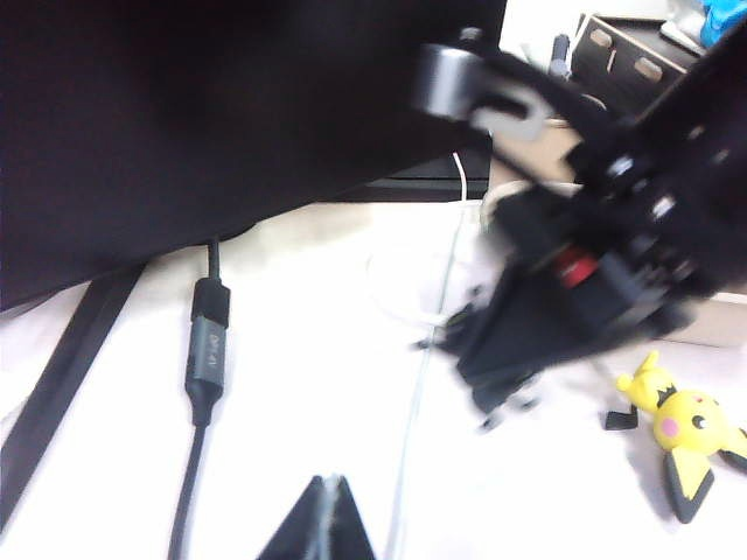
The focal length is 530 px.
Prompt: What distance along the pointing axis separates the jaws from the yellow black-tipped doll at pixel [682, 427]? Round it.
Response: 0.11m ahead.

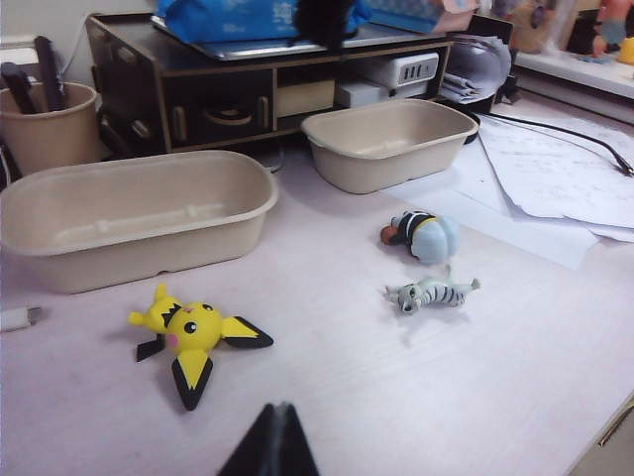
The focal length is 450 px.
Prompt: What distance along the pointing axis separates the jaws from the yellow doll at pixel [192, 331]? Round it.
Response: 0.13m ahead.

